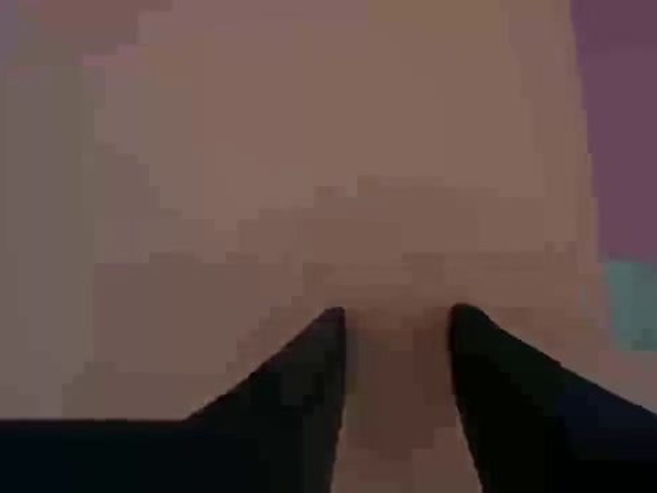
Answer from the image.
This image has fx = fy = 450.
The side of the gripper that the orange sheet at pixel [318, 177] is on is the left.
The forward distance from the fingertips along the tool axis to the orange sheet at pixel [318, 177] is 20 millimetres.
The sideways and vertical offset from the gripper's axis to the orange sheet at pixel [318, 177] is 18 millimetres to the left and 32 millimetres up.
